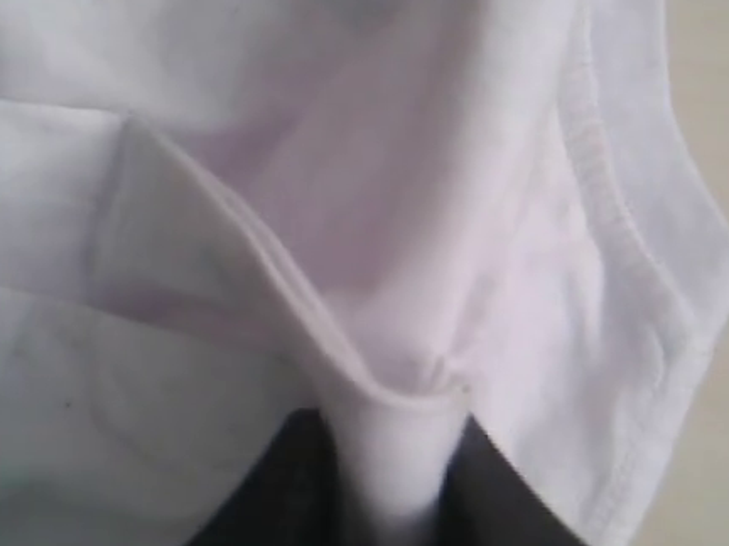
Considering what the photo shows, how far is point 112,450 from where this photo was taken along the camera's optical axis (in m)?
0.187

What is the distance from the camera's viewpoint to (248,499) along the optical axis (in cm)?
9.1

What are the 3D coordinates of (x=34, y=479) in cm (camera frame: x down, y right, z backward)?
(4.6, -7.3, -18.8)

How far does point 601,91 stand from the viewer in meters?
0.191

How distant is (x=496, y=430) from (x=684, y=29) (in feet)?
0.334

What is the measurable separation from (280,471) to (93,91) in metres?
0.136

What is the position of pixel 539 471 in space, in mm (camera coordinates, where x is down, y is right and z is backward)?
(41, 36, -172)

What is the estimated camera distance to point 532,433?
175 millimetres

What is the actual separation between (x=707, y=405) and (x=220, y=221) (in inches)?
4.37

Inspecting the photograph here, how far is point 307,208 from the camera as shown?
188mm

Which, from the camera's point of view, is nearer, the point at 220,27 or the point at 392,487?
the point at 392,487

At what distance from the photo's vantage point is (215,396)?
0.183 meters

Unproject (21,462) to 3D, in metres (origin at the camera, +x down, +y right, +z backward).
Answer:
(0.042, -0.076, -0.189)

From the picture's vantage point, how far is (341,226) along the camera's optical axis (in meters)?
0.181

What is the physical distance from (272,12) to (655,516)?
5.74 inches

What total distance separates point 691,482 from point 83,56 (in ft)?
0.553

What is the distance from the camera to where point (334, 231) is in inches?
7.15

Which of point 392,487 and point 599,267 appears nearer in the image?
point 392,487

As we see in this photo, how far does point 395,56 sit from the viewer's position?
18.7 cm

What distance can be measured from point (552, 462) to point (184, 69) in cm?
12.6

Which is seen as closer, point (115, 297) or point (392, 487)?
point (392, 487)
